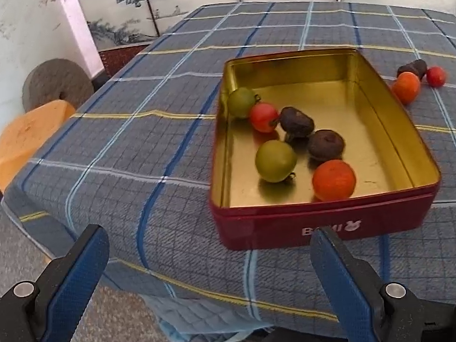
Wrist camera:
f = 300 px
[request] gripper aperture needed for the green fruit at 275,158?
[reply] 3.4 centimetres
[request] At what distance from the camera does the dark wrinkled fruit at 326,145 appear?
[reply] 25.6 centimetres
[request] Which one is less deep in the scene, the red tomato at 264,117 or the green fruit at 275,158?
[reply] the green fruit
